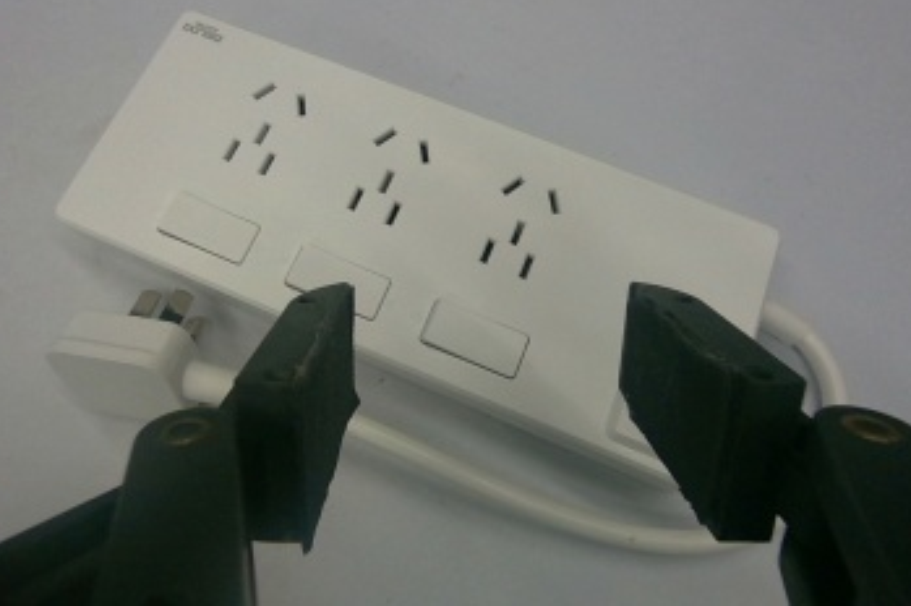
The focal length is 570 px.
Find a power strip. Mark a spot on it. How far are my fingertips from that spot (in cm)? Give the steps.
Where the fingertips would meet: at (482, 325), depth ≈ 11.2 cm
Power strip: at (285, 178), depth ≈ 17.9 cm
Forward = object depth - fingertip depth = 17.9 - 11.2 = 6.7 cm
Right of the fingertips ≈ -5.7 cm
Down from the fingertips ≈ -4.2 cm
Total distance = √(forward² + right² + down²) = √(6.7² + (-5.7)² + (-4.2)²) = 9.7 cm
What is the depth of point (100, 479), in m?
0.178
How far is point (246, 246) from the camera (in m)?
0.172
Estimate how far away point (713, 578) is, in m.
0.171
